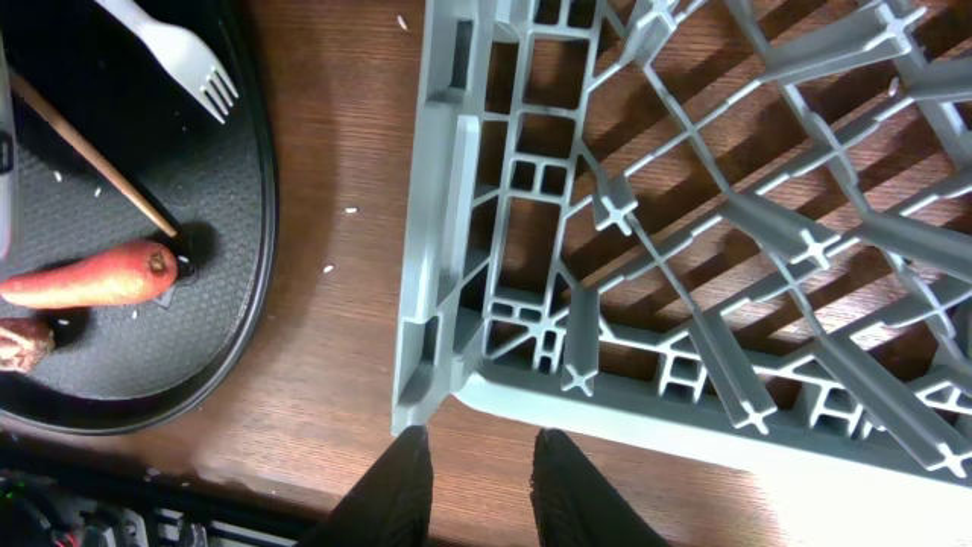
**can u tell if the chopstick at (91, 152) is left or right of gripper**
left

**how much further does the gripper need to advance to be level with the chopstick at (91, 152)
(Unit: millimetres) Number only.**
207

